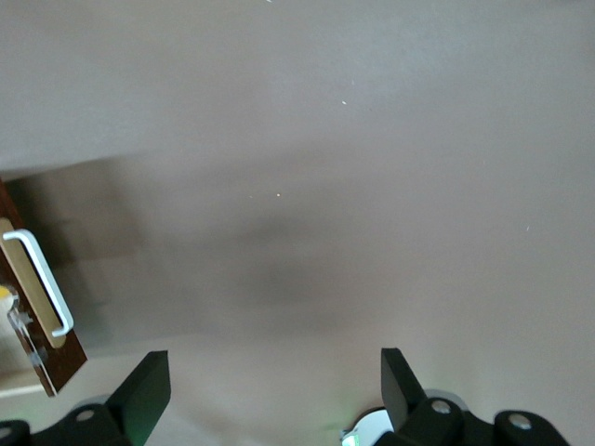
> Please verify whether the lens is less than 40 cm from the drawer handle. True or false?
False
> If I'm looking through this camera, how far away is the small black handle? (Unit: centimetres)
I can't see the small black handle here.
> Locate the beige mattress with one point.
This photo doesn't show any beige mattress.
